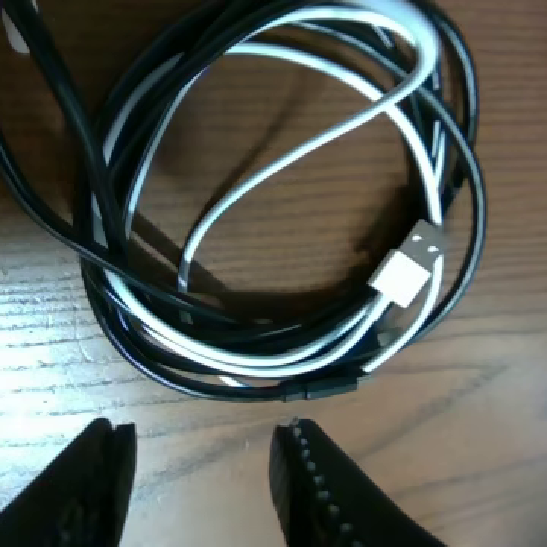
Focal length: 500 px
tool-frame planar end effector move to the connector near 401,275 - Right by 2.5 in, up by 0.2 in
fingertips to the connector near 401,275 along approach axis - 2.7 in
